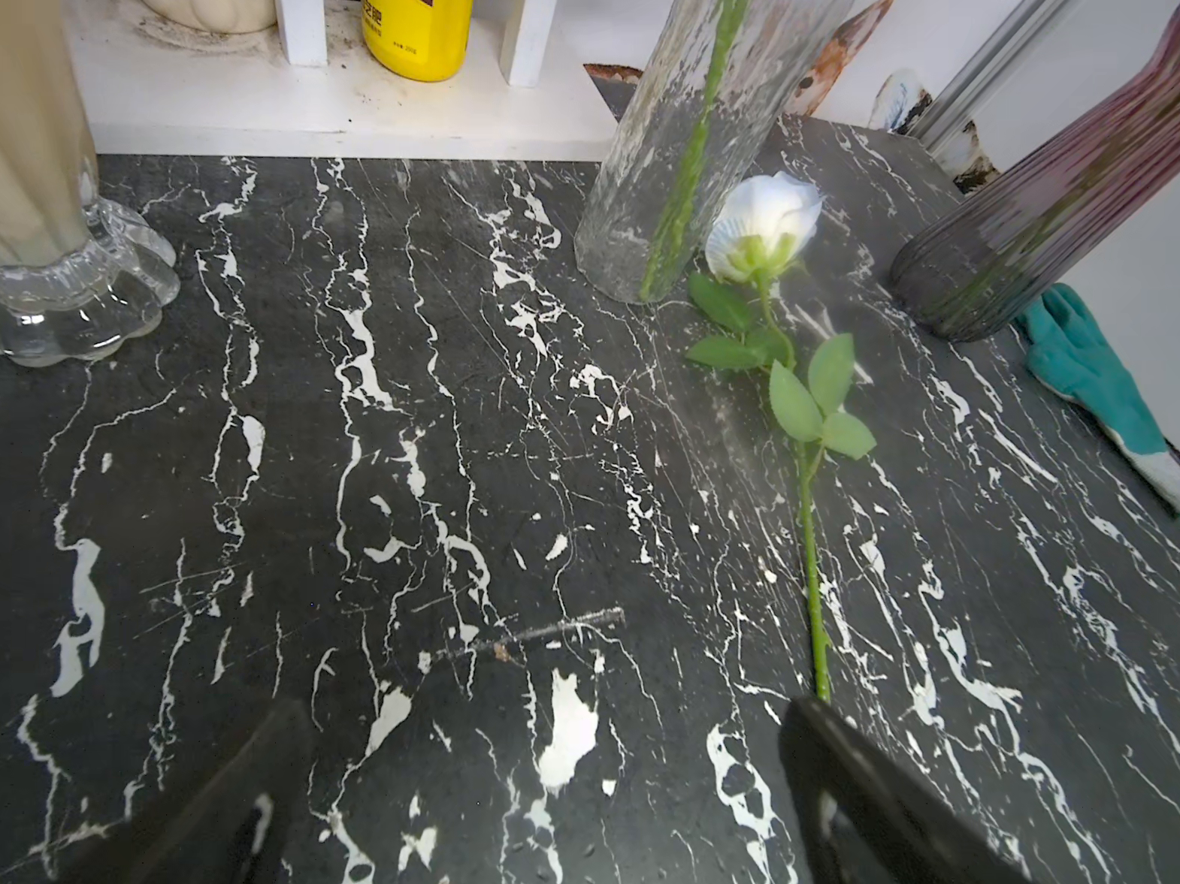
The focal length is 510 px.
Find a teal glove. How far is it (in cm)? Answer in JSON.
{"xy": [1072, 361], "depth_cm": 44.5}
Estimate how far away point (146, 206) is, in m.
0.268
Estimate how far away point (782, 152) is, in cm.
51.4
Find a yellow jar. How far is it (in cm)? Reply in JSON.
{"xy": [416, 32], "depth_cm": 33.5}
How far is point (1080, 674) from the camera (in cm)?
31.0
